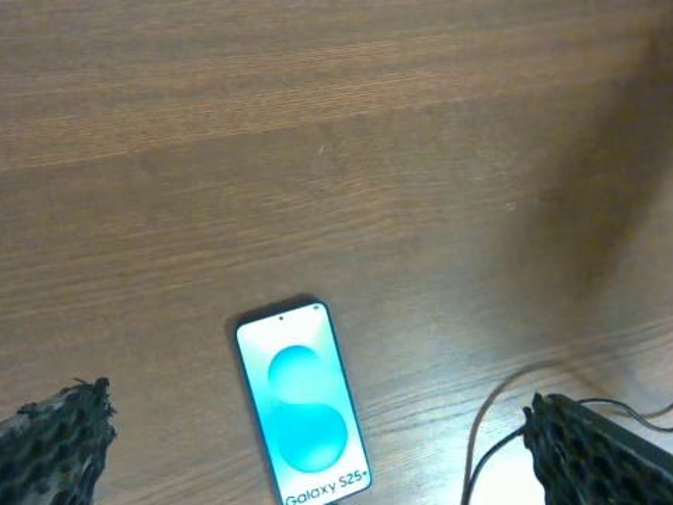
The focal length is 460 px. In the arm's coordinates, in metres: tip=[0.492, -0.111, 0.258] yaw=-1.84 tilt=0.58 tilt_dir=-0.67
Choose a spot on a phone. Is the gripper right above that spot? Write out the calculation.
Phone: at (290, 358)
Spot straight below the gripper: (239, 319)
Error right in the image: about 0.039 m
Error up in the image: about -0.029 m
Image right, in the arm's axes = (cos(yaw), sin(yaw)) = (cos(-1.84), sin(-1.84)) = (-0.266, -0.964)
Image up, in the arm's axes = (-sin(yaw), cos(yaw)) = (0.964, -0.266)
Move = error right * image right + error up * image up = 0.039 * (-0.266, -0.964) + (-0.029) * (0.964, -0.266) = (-0.038, -0.030) m
New position = tip + move = (0.492, -0.111) + (-0.038, -0.030) = (0.454, -0.141) m
Length of the move = sqrt((-0.038)^2 + (-0.030)^2) = 0.048 m
Lined up (within 0.02 m)? 0.048 >= 0.02, so no
